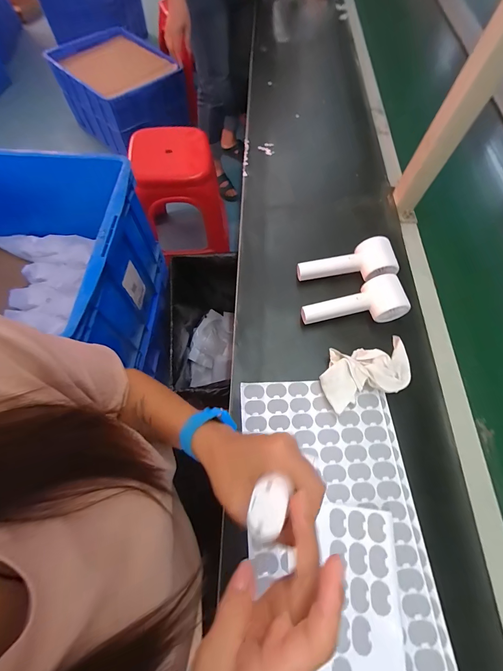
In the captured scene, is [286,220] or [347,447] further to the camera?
[286,220]

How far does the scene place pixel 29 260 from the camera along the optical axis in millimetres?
983

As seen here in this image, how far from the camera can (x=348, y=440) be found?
1.319 ft

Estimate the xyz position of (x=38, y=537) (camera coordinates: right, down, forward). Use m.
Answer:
(-0.127, 0.120, 0.181)

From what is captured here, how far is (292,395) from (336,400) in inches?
2.42

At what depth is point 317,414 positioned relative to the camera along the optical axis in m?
0.417

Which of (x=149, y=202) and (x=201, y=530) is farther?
(x=149, y=202)

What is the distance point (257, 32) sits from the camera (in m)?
0.940

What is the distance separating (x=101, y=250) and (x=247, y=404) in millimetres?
436

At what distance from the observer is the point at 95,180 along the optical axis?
0.769 metres

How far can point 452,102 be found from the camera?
15.91 inches

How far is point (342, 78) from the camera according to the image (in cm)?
92.9

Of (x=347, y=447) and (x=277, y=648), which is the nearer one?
(x=277, y=648)

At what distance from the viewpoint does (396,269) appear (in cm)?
46.7

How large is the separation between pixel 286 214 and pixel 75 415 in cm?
50.9

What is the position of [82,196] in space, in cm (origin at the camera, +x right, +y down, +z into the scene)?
(-48.2, -40.1, 83.0)

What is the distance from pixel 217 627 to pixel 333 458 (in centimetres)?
24.8

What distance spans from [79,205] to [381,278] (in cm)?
88.2

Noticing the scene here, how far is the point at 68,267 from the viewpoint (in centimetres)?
93.2

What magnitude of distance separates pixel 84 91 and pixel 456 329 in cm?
240.0

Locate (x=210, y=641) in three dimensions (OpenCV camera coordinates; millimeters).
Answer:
(-23, 177, 178)

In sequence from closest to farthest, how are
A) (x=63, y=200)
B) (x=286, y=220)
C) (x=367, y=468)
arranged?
(x=367, y=468) < (x=286, y=220) < (x=63, y=200)

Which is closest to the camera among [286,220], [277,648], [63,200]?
[277,648]
